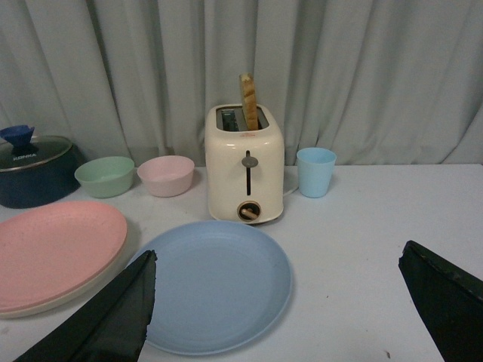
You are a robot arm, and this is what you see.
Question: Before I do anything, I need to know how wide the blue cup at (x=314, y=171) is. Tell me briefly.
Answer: The blue cup at (x=314, y=171) measures 2.6 inches across.

